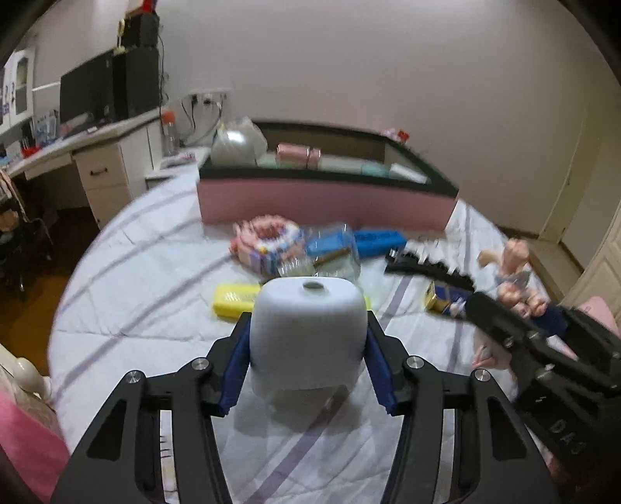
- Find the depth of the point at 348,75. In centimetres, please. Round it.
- ~100 centimetres
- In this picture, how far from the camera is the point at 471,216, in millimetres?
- ~301 millimetres
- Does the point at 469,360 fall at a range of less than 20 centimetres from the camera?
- yes
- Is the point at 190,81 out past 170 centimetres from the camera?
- no
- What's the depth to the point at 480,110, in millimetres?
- ~1083 millimetres
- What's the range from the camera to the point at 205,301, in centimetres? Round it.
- ~15 centimetres
